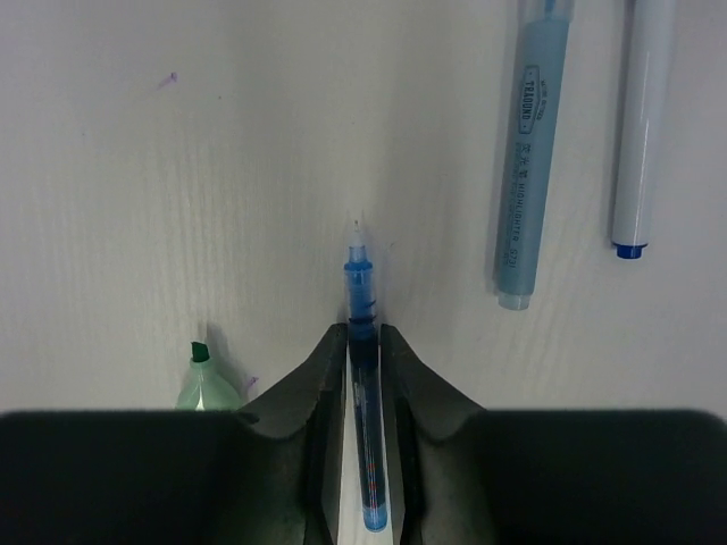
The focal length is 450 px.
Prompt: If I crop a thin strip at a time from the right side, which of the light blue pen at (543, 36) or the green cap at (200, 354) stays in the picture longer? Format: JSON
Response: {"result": "the green cap"}

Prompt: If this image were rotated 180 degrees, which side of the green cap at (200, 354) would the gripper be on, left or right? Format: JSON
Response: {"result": "left"}

